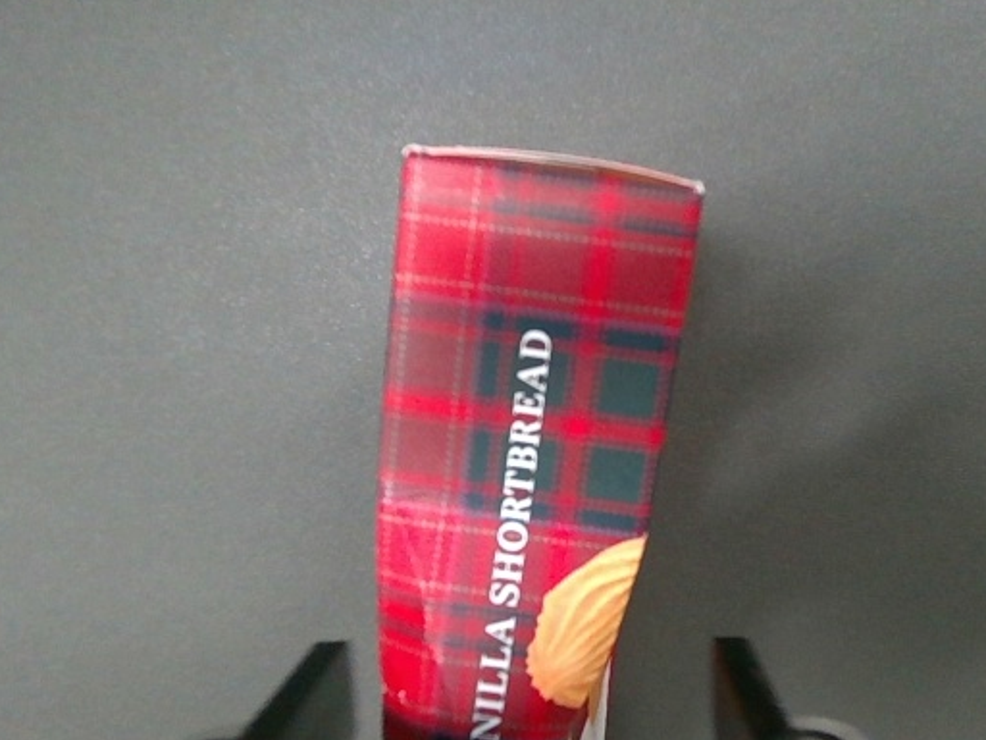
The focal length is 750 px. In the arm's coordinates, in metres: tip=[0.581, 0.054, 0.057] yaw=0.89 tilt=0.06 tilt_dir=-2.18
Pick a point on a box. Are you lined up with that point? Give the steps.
Box: at (538, 442)
Spot straight below the gripper: (525, 654)
Error right in the picture ≈ 0.010 m
Error up in the picture ≈ 0.058 m
Picture right, in the arm's axes = (cos(yaw), sin(yaw)) = (cos(0.89), sin(0.89)) = (0.629, 0.777)
Picture up, in the arm's axes = (-sin(yaw), cos(yaw)) = (-0.777, 0.629)
Move = error right × picture right + error up × picture up = 0.010 × (0.629, 0.777) + 0.058 × (-0.777, 0.629) = (-0.039, 0.044) m
Goal = tip + move = (0.581, 0.054) + (-0.039, 0.044) = (0.542, 0.098) m
Length of the move = √((-0.039)² + 0.044²) = 0.059 m
Lined up (within 0.02 m)? 0.059 ≥ 0.02, so no
